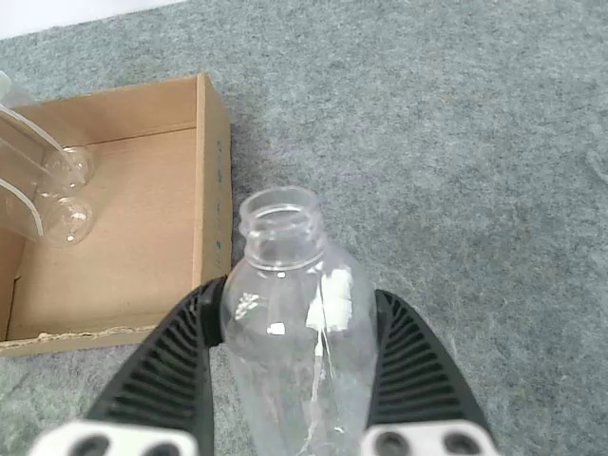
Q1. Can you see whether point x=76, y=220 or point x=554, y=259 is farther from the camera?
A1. Point x=76, y=220

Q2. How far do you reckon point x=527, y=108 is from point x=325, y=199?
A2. Approximately 0.157 m

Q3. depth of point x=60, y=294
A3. Approximately 0.295 m

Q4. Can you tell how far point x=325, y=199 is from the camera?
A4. Approximately 0.297 m

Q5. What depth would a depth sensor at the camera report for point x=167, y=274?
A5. Approximately 0.287 m

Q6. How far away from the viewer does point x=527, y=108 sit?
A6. Approximately 0.304 m

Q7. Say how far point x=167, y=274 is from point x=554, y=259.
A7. Approximately 0.243 m

